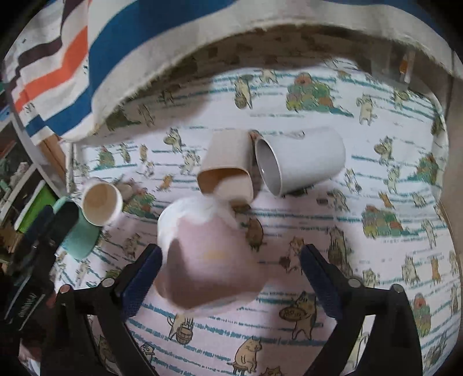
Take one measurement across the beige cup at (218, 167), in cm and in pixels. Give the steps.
Real size ≈ 5.8 cm
Edges: (201, 168), (250, 167)
Size in pixels = √((250 − 201)² + (168 − 167)²) = 49 px
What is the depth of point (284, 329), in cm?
13.0
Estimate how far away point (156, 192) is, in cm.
30.1
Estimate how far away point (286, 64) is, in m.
0.223
